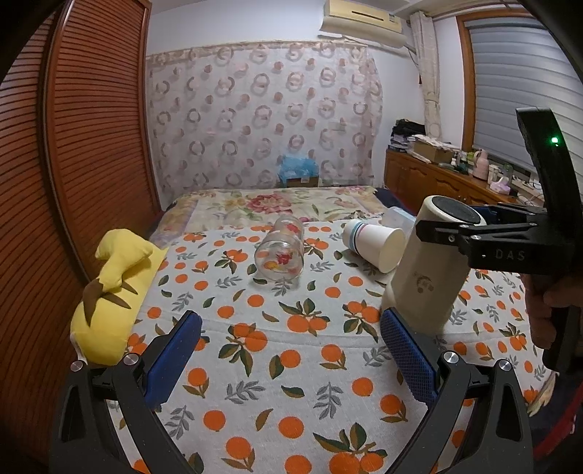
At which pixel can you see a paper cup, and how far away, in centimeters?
[376, 241], 29.9 centimeters

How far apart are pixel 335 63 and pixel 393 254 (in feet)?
7.358

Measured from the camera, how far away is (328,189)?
155.8cm

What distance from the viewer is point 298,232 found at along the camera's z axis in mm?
327

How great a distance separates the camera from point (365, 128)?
6.454ft

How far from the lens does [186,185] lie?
203.4 cm

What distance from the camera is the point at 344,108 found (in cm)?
186.1

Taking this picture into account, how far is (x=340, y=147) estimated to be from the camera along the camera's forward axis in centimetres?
206.7

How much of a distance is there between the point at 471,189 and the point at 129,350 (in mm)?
1793

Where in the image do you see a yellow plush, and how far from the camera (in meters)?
(113, 288), 0.378 meters

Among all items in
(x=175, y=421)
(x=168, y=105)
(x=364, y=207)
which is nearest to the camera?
(x=175, y=421)

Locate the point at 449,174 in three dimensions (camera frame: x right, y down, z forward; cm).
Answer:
(119.8, -56.1, 132.0)

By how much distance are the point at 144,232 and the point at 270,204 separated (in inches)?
28.79

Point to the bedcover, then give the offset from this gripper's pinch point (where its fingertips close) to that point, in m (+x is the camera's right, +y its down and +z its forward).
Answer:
(254, 365), offset (-0.036, 0.082, 0.071)

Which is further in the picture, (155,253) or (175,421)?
(155,253)

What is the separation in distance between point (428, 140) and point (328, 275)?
1.964 metres

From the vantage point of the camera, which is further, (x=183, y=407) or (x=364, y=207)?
(x=364, y=207)

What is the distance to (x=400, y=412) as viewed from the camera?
0.146 m

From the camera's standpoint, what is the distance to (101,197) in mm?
632

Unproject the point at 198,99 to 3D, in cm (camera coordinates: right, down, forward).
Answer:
(-86.9, -138.8, 162.0)

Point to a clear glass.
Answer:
(281, 251)
